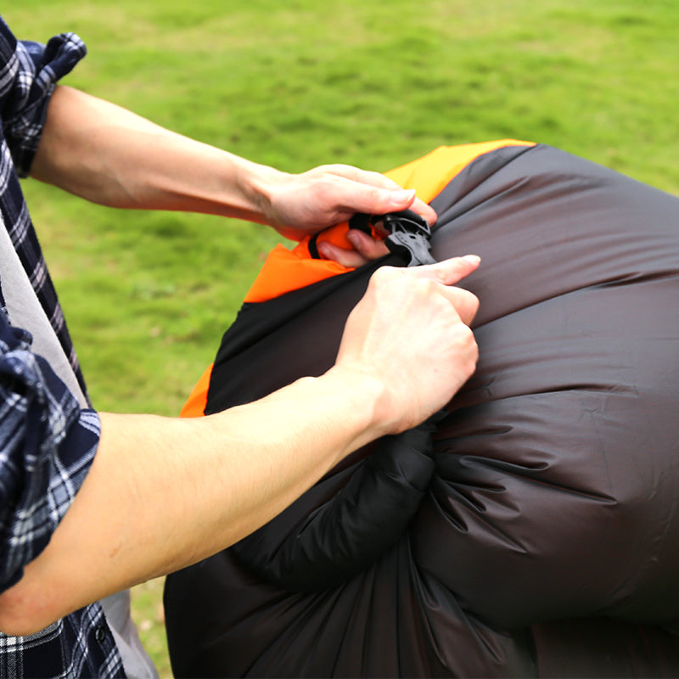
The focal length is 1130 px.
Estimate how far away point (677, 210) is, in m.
0.673
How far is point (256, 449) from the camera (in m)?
0.518
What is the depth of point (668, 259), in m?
0.640
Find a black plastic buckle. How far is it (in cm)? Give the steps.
Pixel: (401, 233)
Opposite edges: (357, 213), (435, 260)
Apparent size = sqrt((435 - 357)**2 + (260 - 213)**2) = 91 px
True size ~ 5.5 cm
Depth = focal length * true size / apparent size = 1130 * 5.5 / 91 = 68.3 cm
